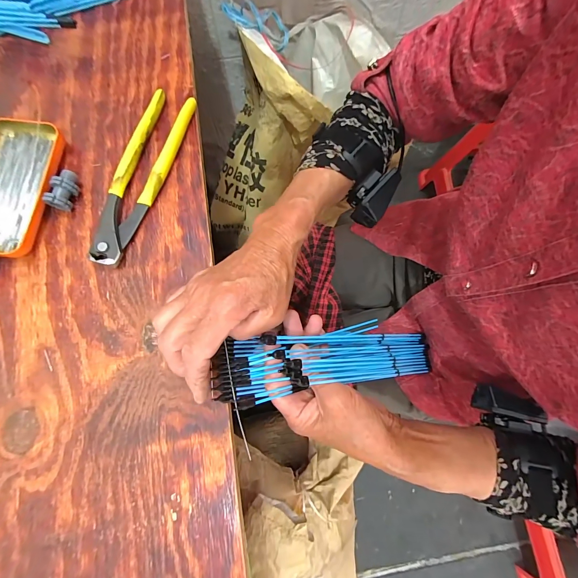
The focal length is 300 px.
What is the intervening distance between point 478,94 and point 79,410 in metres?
0.431

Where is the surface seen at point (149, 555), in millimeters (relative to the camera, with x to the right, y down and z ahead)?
(-114, 217, 243)

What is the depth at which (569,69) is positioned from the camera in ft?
0.620

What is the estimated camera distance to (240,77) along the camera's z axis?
882 millimetres

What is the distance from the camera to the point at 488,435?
0.299 metres

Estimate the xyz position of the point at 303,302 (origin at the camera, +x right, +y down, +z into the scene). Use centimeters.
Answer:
(2.2, 2.2, 47.3)

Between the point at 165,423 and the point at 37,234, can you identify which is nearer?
the point at 165,423

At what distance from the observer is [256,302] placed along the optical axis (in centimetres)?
23.7

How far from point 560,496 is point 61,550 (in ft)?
1.403

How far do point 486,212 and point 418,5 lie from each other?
84.4 centimetres

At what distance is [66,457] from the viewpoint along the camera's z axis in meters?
0.259

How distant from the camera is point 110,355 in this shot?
278 millimetres

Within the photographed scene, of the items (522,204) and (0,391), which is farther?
(0,391)

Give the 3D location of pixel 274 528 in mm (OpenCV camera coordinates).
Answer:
(-23, 369, 460)

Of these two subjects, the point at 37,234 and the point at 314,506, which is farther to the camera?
the point at 314,506

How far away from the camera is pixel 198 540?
0.246 m

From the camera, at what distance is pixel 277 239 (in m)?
0.261

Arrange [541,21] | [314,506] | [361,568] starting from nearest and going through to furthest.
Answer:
1. [541,21]
2. [314,506]
3. [361,568]

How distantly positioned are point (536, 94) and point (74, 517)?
0.481m

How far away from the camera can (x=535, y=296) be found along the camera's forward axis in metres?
0.239

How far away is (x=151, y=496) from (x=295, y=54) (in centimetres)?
79.8

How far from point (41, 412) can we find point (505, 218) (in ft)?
1.429

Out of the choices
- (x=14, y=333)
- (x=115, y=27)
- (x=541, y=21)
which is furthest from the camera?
(x=115, y=27)
